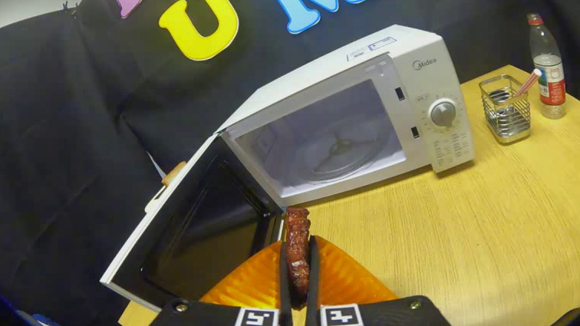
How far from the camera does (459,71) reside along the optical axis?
0.535 metres

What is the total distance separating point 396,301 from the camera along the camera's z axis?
0.227ft

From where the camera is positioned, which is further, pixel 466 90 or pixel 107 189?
pixel 107 189

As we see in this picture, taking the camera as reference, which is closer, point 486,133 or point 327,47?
point 486,133

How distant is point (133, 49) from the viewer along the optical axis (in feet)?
2.569

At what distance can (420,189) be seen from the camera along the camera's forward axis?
38.3 centimetres

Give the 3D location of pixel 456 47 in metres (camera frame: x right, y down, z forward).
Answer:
(0.447, -0.344, 0.497)

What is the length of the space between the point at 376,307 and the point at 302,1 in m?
0.789

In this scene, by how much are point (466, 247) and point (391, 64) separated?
0.299 m

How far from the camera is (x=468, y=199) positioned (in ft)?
0.996

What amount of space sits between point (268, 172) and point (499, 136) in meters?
0.454

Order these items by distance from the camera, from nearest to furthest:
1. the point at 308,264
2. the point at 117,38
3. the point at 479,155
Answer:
the point at 308,264 < the point at 479,155 < the point at 117,38

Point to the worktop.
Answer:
(491, 239)

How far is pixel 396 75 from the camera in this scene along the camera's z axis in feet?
1.008

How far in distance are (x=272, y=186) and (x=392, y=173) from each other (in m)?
0.230

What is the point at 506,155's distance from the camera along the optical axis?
0.306 m

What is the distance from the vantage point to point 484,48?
45.9cm

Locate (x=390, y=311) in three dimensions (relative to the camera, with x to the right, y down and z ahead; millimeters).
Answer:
(33, 58, 65)
